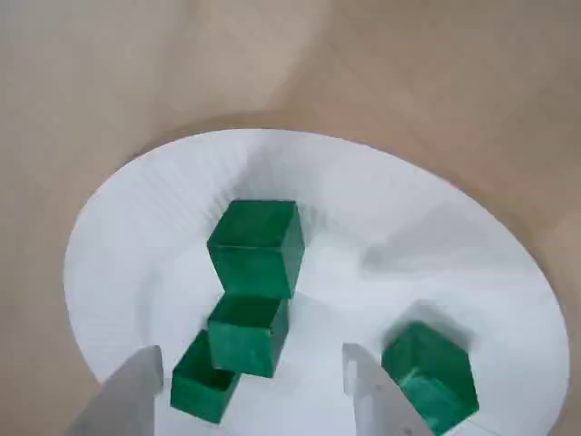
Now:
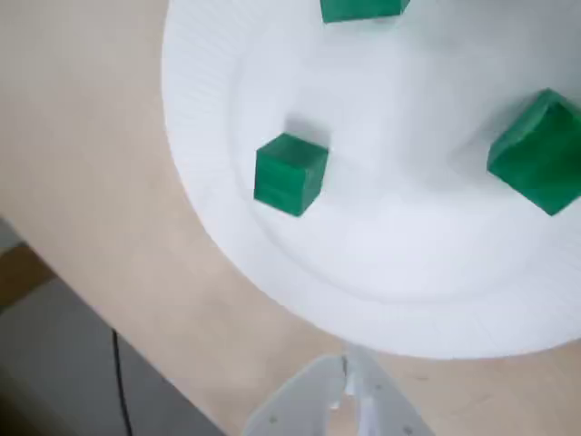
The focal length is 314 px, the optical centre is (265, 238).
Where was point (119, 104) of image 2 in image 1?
[35, 269]
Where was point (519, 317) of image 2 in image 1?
out of view
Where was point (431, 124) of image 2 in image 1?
[332, 315]
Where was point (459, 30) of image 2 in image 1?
[344, 258]
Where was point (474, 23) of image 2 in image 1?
[355, 255]
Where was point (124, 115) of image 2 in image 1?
[41, 278]
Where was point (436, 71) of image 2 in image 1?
[330, 280]
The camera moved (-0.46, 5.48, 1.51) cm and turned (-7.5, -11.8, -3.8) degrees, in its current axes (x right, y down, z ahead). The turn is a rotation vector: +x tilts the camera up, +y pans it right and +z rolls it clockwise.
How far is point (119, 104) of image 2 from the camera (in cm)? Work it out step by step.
In image 1: (35, 269)
Lens distortion: small
Without the rotation = (35, 269) rotated by (7.5, 11.8, 3.8) degrees = (123, 215)
Parallax in y = 215 − 104 = 111 px
Pixels from centre = 215 − 238 = -23 px
Depth = (focal length × move down − pixels from centre × move ahead) / parallax = (314 × 5.48 − (-23) × 1.51) / 111 = (1720.72 − (-34.73)) / 111 = 1755.45 / 111 = 15.8 cm
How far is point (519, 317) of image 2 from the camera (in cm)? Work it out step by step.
In image 1: out of view, so can't triangulate
Estimated depth ≈ 12.4 cm
